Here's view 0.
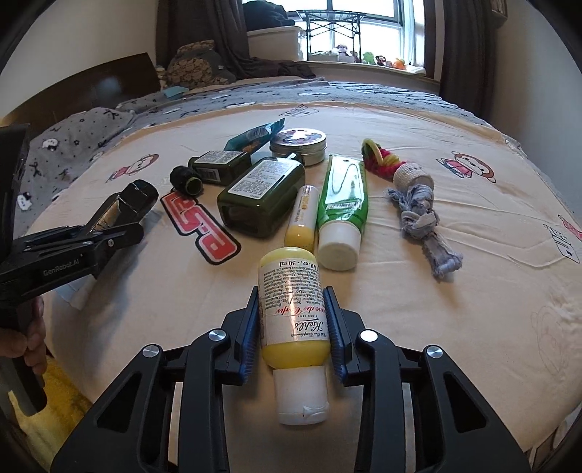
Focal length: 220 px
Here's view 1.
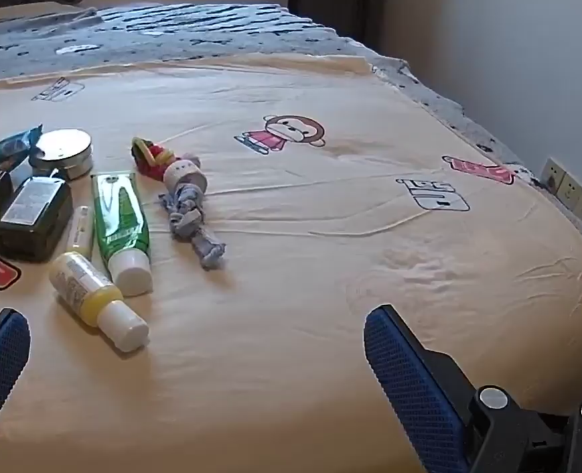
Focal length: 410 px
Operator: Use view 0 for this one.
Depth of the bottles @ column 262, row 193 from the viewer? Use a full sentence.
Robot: From the lens, the bottles @ column 262, row 193 is about 6.4 in away.
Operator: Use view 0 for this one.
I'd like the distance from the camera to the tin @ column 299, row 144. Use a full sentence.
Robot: Relative to the camera, the tin @ column 299, row 144 sits at a depth of 9.0 in.
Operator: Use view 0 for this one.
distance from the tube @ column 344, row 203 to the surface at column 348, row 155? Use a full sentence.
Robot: Measured in 3D, the distance from the tube @ column 344, row 203 to the surface at column 348, row 155 is 5.3 in.
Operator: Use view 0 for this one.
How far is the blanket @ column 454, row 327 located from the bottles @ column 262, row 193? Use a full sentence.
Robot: distance from the blanket @ column 454, row 327 to the bottles @ column 262, row 193 is roughly 6.3 in
